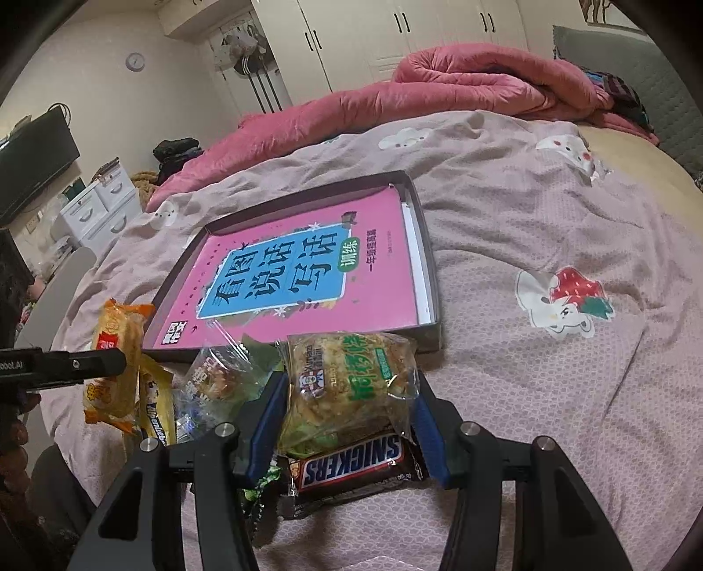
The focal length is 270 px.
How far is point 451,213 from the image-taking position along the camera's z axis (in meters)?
0.242

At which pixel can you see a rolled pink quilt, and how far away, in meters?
[440, 84], 0.516 meters

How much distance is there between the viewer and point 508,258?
0.635ft

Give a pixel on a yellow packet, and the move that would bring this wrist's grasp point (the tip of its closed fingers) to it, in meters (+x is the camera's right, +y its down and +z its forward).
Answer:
(156, 404), offset (-0.147, 0.038, 0.028)

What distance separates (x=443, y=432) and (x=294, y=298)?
0.599 feet

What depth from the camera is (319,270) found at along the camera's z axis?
24.8 centimetres

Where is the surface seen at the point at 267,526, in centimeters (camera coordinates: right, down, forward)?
(-4.7, 12.7, 11.2)

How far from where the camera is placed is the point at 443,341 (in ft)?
0.538

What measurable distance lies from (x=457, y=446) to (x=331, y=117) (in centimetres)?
74.9

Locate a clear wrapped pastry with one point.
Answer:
(220, 378)

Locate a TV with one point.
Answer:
(31, 167)

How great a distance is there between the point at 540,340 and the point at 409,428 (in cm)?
9.9

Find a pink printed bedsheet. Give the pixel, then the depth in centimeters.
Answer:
(549, 395), 11.4 centimeters

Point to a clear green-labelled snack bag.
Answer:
(347, 378)

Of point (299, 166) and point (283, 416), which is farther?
point (299, 166)

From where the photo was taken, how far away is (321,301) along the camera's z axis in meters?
0.221

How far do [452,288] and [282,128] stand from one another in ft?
2.222

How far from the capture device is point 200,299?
280mm

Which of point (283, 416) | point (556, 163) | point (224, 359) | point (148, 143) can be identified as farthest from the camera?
point (148, 143)

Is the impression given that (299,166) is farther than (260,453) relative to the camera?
Yes

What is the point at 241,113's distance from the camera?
253.8 centimetres

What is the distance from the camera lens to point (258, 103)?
244.1 centimetres

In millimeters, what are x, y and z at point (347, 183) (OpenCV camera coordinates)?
(-2, -151, 307)
